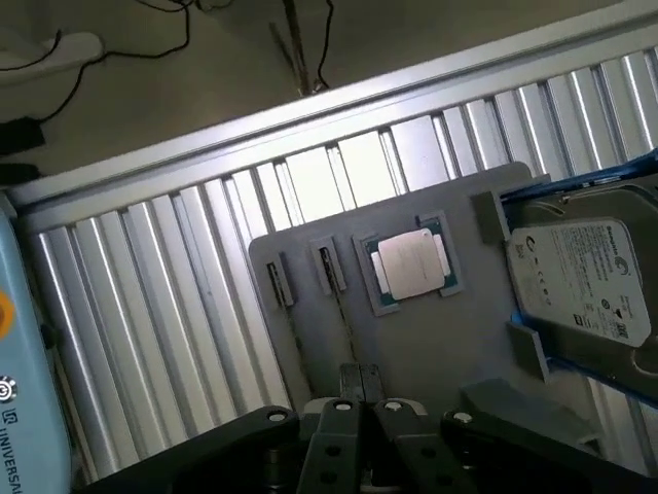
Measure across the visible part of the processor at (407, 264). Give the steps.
Physical size ≈ 5.2 cm
Edges: (374, 273), (449, 255)
Apparent size = √((449 - 374)² + (273 - 255)²) = 77 px
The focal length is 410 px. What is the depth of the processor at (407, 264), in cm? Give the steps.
Distance = focal length · physical size / apparent size = 410 · 5.2 / 77 = 27.7 cm
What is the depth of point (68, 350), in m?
0.30
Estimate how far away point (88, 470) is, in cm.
30.3
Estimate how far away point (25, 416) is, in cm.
25.7
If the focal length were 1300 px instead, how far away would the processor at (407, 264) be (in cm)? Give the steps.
Distance = focal length · physical size / apparent size = 1300 · 5.2 / 77 = 87.8 cm
